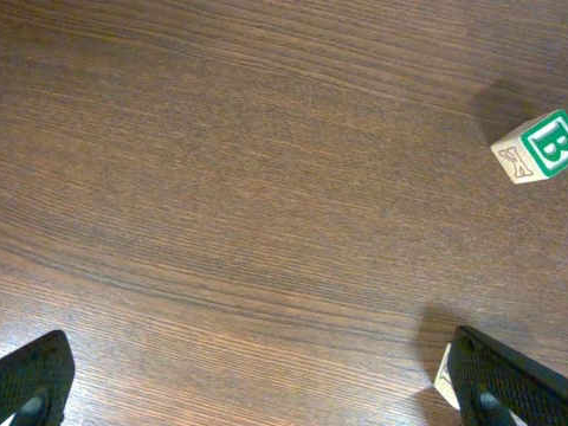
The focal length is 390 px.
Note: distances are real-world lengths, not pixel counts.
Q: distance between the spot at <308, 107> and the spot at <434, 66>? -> 88 millimeters.
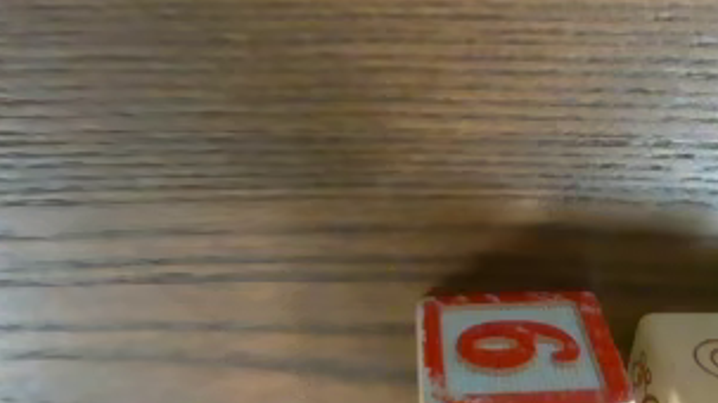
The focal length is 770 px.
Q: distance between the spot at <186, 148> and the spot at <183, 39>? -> 16 millimeters.
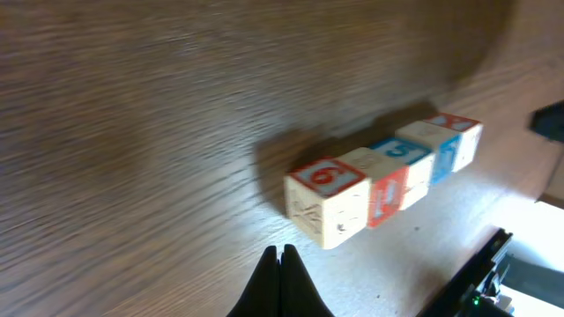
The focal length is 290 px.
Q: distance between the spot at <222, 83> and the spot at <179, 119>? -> 21 millimeters.
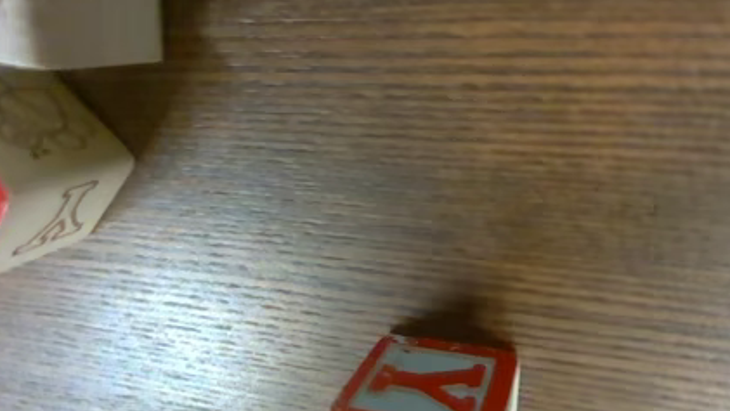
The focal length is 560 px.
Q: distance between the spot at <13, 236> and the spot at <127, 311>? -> 40 millimeters.
